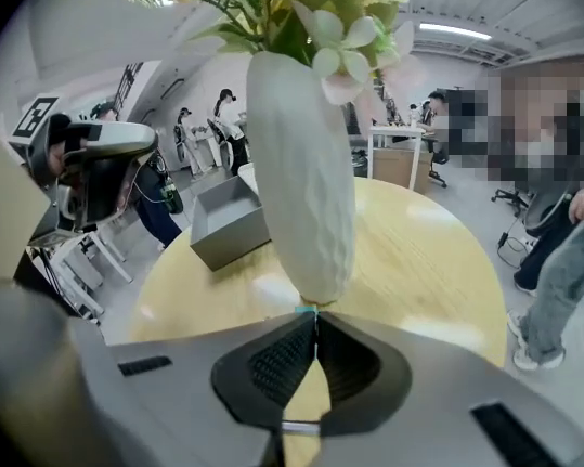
Would you say the spot at x=229, y=256 is behind the spot at x=406, y=156, depth-wise, from the camera's view? Answer yes or no.
Answer: No.
Would you say the spot at x=204, y=157 is behind the spot at x=303, y=203, depth-wise, from the camera's view? Answer yes or no.
Answer: Yes.
Would you say the spot at x=438, y=332 is behind the spot at x=334, y=163, depth-wise, from the camera's view? Answer yes or no.
Answer: Yes.
Find the depth of the spot at x=446, y=179. Give it in meters. Round it. Answer in a sentence.
Answer: Along the camera's viewing axis, the spot at x=446, y=179 is 1.72 metres out.
Work out how far the spot at x=446, y=179 is from the spot at x=204, y=157. Give it in meters. Round it. Answer in a sentence.
Answer: distance from the spot at x=446, y=179 to the spot at x=204, y=157 is roughly 4.94 metres
What's the spatial distance between the spot at x=303, y=203 and the spot at x=229, y=256 (meters)? Round it. Answer in a sentence.
Answer: Between the spot at x=303, y=203 and the spot at x=229, y=256, the distance is 0.19 metres.
Straight-line distance, the spot at x=406, y=156 to the spot at x=438, y=332 (meters)? Round it. Answer in a sentence.
Answer: In the real scene, the spot at x=406, y=156 and the spot at x=438, y=332 are separated by 1.90 metres, point to point.
